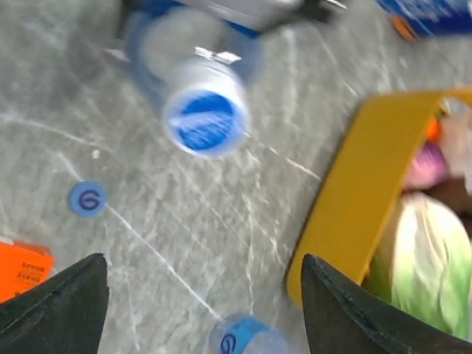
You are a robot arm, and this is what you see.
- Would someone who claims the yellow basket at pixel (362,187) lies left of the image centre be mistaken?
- yes
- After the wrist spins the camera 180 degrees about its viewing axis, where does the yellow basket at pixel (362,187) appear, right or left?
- left
